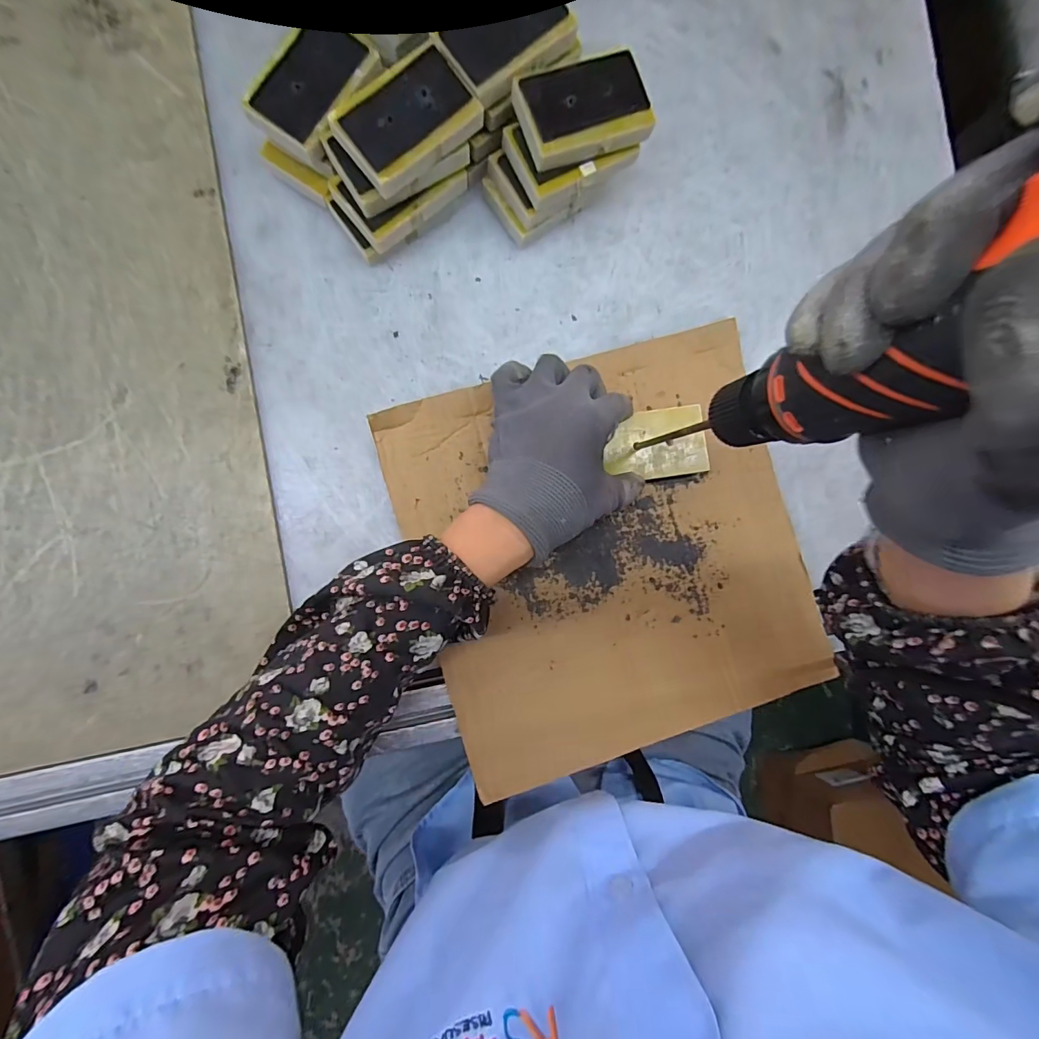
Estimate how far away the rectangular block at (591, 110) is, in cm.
30.2
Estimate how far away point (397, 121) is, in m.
0.281
